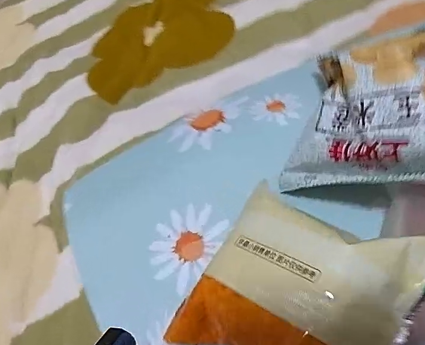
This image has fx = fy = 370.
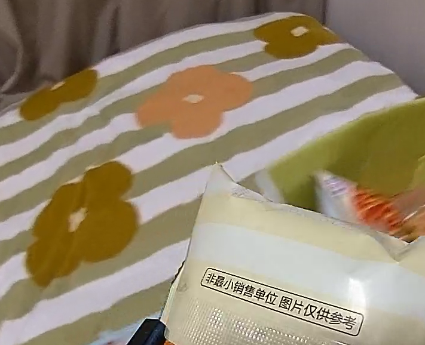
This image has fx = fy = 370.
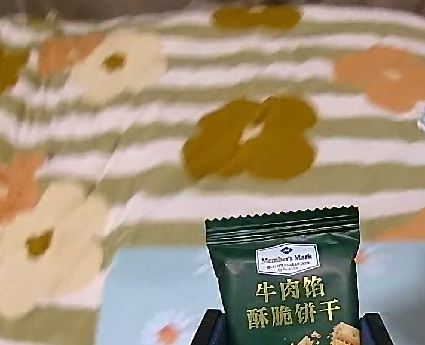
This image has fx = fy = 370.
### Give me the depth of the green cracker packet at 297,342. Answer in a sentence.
It's about 4.0 in away.

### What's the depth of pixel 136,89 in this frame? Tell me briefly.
Looks like 34.8 in.

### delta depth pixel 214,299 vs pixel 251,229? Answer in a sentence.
The gap is 8.5 in.

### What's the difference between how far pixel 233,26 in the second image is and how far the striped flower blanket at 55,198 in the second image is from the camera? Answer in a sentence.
That's about 14.9 in.

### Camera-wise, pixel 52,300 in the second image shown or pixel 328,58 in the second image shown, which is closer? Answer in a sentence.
Pixel 52,300 in the second image shown is in front.

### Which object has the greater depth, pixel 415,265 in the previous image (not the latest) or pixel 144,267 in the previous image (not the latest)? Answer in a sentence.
Pixel 144,267 in the previous image (not the latest) is farther.

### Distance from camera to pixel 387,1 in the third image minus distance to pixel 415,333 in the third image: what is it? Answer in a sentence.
Pixel 387,1 in the third image sits 33.9 in further back.

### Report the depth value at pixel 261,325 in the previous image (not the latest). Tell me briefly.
Close to 3.1 in.

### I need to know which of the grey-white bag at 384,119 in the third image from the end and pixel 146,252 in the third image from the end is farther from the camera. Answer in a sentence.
The more distant is pixel 146,252 in the third image from the end.

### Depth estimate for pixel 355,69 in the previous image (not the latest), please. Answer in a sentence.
Its depth is about 35.2 in.

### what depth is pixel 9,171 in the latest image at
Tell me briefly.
Somewhere near 29.8 in.

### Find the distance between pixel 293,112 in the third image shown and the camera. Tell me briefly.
29.8 in.

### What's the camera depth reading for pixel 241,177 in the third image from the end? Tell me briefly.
Close to 9.2 in.

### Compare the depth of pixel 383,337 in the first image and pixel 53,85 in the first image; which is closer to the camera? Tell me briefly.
Pixel 383,337 in the first image, it seems.

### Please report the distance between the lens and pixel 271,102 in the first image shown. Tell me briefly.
10.2 in, roughly.

